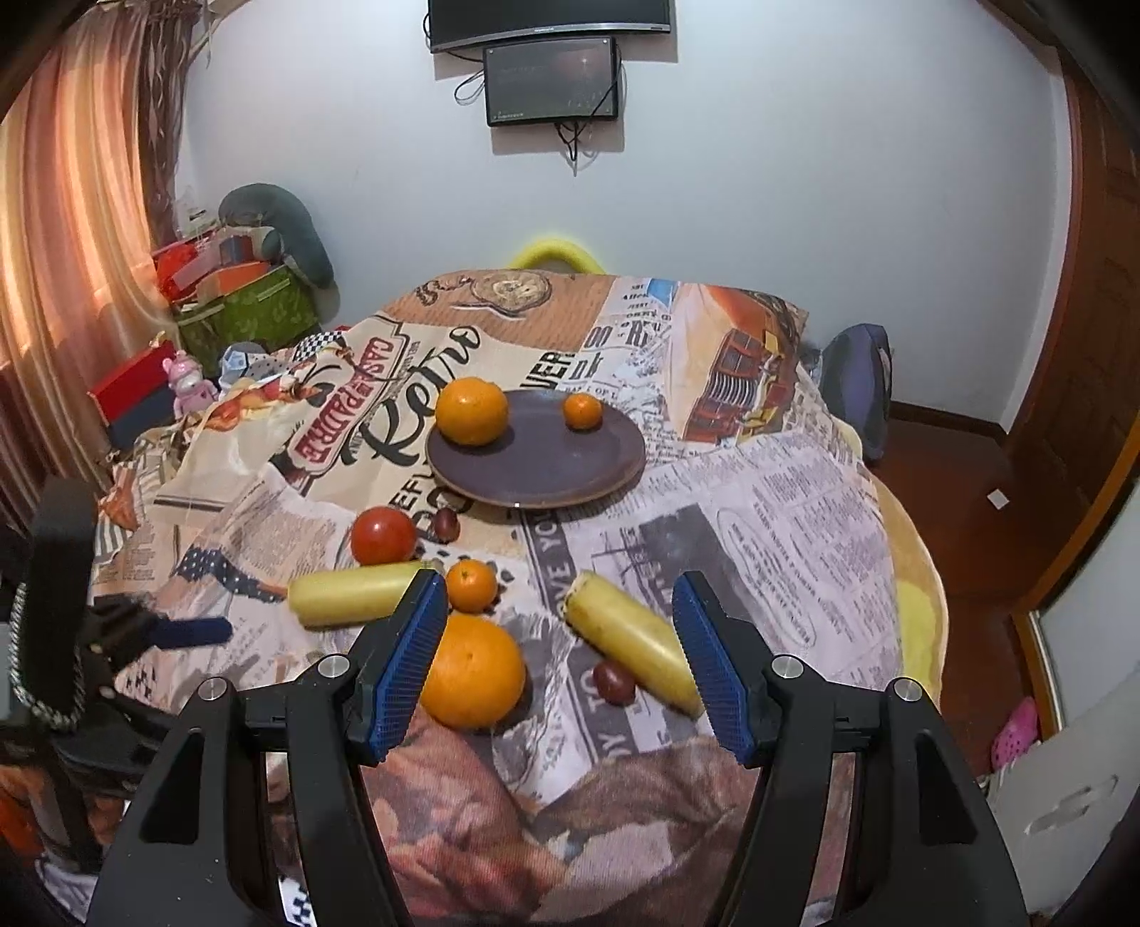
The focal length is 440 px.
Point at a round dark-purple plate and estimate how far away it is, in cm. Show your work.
Position in the image: (543, 465)
Edges: (426, 449), (645, 449)
Size in pixels = 645 − 426 = 219 px
Physical size ≈ 19.3 cm
Depth = focal length × physical size ÷ size in pixels = 440 × 19.3 ÷ 219 = 38.8 cm
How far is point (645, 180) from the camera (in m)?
1.12
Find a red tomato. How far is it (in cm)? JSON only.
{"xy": [382, 535], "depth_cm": 28.4}
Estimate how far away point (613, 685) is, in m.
0.23
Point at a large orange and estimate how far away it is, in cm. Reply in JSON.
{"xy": [477, 677], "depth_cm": 19.8}
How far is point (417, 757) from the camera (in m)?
0.18
